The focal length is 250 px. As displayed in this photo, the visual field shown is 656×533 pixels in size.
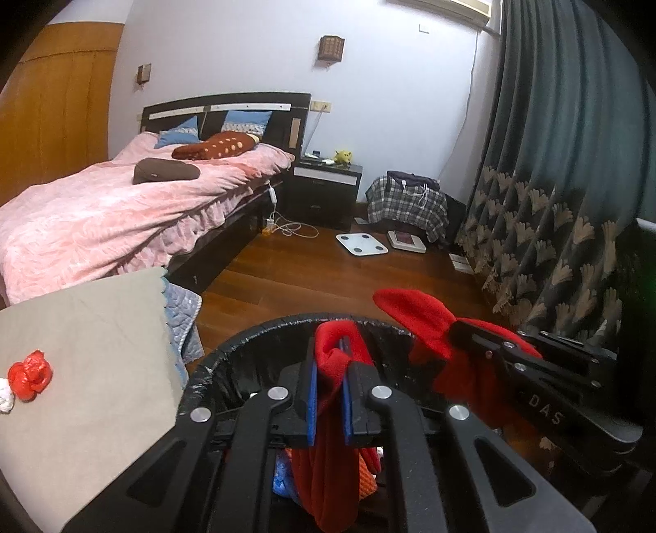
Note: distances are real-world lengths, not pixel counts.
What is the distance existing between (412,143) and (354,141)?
0.47 metres

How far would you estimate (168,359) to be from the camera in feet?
0.84

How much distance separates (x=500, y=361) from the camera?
0.351 ft

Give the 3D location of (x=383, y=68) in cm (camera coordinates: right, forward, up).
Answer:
(45.0, 145.0, 170.1)

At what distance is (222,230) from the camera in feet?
3.66

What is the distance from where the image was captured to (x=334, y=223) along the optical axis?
6.056ft

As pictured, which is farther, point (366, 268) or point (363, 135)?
point (363, 135)

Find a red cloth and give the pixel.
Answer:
[414,312]

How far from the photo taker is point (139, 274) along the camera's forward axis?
365 mm

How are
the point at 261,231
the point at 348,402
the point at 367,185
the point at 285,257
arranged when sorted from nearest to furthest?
1. the point at 348,402
2. the point at 285,257
3. the point at 261,231
4. the point at 367,185

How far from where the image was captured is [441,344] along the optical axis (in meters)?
0.16

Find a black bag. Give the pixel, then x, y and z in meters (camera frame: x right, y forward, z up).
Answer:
(254, 332), at (-0.089, 0.292, -0.064)

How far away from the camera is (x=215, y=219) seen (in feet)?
3.47

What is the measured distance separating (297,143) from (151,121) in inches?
68.61

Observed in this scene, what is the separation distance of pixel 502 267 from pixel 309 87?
76.55 inches

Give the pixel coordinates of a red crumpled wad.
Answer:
(31, 373)

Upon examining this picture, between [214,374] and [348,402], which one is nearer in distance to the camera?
[348,402]

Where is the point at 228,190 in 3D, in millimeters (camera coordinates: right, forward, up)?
(-478, 1097, 430)

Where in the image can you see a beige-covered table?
(82, 328)

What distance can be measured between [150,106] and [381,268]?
289.1 centimetres

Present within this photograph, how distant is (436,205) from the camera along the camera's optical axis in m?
1.76
